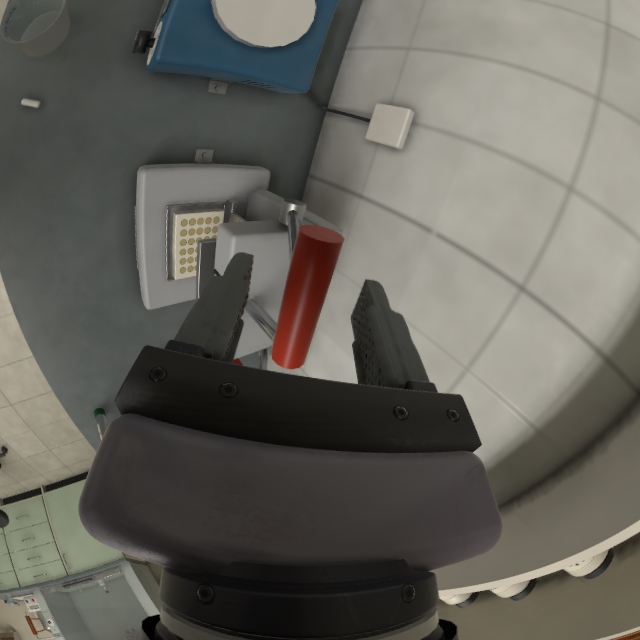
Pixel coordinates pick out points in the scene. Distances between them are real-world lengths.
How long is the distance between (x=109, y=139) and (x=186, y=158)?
131 millimetres

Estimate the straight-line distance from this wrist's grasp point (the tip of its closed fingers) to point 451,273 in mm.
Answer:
300

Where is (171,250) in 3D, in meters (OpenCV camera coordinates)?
(-0.232, -0.109, 0.378)

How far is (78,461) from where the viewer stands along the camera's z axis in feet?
4.768

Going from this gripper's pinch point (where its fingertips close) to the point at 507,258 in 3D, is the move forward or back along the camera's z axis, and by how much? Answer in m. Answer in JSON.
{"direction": "forward", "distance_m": 0.149}

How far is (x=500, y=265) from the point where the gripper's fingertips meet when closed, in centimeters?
30.3

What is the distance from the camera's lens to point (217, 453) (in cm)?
4.6

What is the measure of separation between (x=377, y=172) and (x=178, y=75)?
13.98 inches

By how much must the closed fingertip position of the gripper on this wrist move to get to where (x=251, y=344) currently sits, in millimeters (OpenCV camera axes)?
(-80, 49, 193)

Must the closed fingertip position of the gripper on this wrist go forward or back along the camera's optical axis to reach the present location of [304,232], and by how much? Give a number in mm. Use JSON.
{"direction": "back", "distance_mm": 35}

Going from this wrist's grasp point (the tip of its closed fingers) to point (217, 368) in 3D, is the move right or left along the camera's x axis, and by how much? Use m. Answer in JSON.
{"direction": "left", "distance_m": 0.017}

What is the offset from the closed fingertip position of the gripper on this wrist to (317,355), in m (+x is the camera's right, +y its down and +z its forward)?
(0.002, 0.102, 0.493)

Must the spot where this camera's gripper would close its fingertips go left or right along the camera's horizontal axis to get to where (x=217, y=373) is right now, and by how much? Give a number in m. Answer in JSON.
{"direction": "left", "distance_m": 0.016}

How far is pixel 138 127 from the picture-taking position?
26.0cm

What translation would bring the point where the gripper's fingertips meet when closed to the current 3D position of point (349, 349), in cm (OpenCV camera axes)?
(6.9, 7.9, 41.1)

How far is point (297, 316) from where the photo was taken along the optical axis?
13.8 cm

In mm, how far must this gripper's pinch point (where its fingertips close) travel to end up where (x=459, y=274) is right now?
299

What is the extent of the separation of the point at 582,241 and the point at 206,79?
55.8 centimetres

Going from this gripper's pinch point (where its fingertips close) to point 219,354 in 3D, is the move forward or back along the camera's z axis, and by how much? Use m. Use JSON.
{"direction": "back", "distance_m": 0.071}

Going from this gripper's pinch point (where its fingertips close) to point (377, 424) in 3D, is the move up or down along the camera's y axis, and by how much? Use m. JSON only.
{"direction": "down", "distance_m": 0.043}
